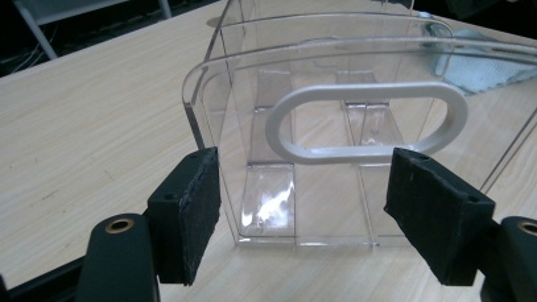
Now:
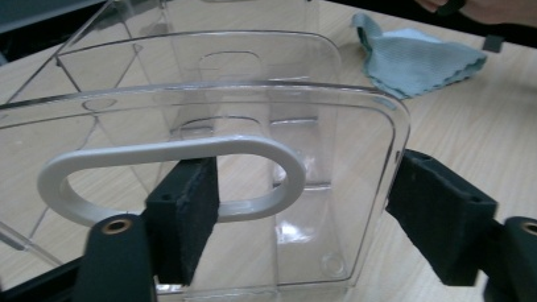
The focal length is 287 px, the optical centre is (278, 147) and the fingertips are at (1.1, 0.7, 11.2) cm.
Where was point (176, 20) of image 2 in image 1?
[263, 9]
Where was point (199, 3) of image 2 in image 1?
out of view
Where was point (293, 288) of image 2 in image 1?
[388, 242]
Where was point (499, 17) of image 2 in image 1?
out of view
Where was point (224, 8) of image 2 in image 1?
[313, 3]
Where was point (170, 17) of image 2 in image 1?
[259, 7]
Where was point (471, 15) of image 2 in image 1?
out of view
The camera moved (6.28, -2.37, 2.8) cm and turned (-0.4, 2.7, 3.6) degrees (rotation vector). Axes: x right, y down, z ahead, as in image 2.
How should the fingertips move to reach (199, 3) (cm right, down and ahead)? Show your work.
Same point in image 1: out of view, so can't triangulate
Estimated depth ≈ 26.3 cm
Right of the camera = (x − centre x) × depth ÷ focal length = (199 − 278) × 26.3 ÷ 287 = -7.2 cm
Down from the camera = (y − centre y) × depth ÷ focal length = (3 − 147) × 26.3 ÷ 287 = -13.2 cm
Offset = (right, down, depth) − fingertips = (-7.2, -13.2, 26.3) − (1.1, 0.7, 11.2) = (-8.3, -13.9, 15.1) cm
Between the fingers? no
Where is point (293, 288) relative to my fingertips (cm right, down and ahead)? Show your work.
Same point in image 1: (388, 242)
Lens distortion: small
With the camera's turn undone = (388, 242) rotated by (0.4, -2.7, -3.6) degrees = (378, 232)
Disparity in x = 378 − 293 = 85 px
Pixels from centre = 378 − 278 = 100 px
Depth = (focal length × move right − pixels from centre × move ahead) ÷ disparity = (287 × 6.28 − 100 × 2.8) ÷ 85 = (1802.36 − 280) ÷ 85 = 1522.36 ÷ 85 = 17.9 cm
Right of the camera = (x − centre x) × depth ÷ focal length = (293 − 278) × 17.9 ÷ 287 = 0.9 cm
Down from the camera = (y − centre y) × depth ÷ focal length = (288 − 147) × 17.9 ÷ 287 = 8.8 cm
Offset = (right, down, depth) − fingertips = (0.9, 8.8, 17.9) − (1.1, 0.7, 11.2) = (-0.2, 8.1, 6.7) cm
Between the fingers? no
